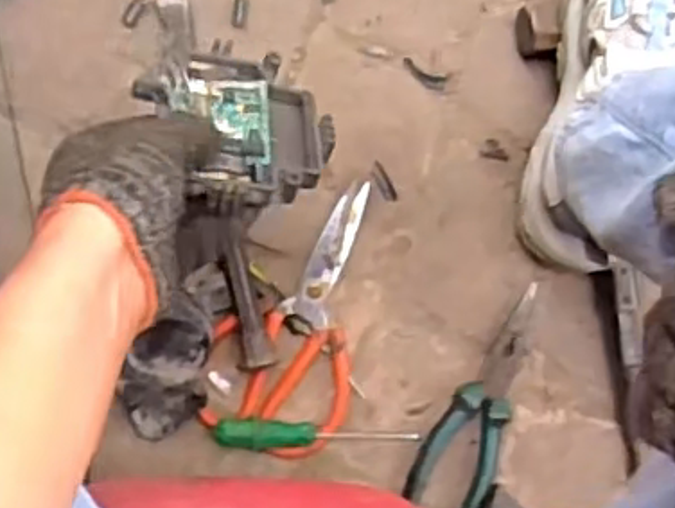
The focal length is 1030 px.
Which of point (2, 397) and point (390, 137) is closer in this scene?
point (2, 397)

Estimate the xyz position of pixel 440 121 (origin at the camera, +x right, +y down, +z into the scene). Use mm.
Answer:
(78, -100, 770)

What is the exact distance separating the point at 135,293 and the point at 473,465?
0.41 metres

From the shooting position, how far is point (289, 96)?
1.797ft

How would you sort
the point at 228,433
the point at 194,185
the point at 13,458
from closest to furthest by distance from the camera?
the point at 13,458 → the point at 194,185 → the point at 228,433

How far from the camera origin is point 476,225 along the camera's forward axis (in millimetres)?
763

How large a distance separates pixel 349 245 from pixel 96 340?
14.00 inches

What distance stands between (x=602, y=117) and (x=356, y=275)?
9.09 inches

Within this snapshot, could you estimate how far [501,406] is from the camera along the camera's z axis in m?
0.74

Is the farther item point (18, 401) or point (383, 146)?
point (383, 146)

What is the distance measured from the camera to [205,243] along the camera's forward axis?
501 mm

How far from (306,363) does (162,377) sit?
0.337 feet

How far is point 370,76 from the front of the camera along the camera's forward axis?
767 millimetres

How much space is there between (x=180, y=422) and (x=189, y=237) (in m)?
0.27

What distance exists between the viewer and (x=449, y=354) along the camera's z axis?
0.76 meters

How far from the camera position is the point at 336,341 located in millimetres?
731

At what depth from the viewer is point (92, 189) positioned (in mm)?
407

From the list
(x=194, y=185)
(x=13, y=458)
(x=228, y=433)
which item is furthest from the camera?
(x=228, y=433)

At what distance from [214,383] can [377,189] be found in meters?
0.19

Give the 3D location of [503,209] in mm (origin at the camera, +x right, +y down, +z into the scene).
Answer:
(124, -33, 763)

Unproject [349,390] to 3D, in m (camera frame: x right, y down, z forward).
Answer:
(0.008, 0.097, 0.733)

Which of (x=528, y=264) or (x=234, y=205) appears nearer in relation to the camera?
(x=234, y=205)

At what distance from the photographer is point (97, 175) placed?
413 millimetres
